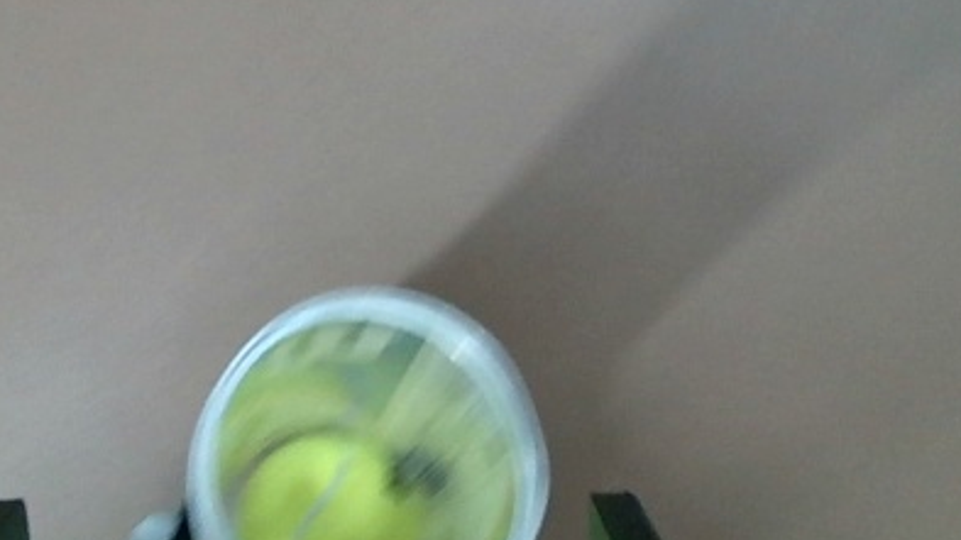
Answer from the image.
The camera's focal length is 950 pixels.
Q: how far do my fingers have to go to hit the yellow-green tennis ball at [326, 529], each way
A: 0.1 cm to the right; 2.9 cm down; 5.0 cm forward
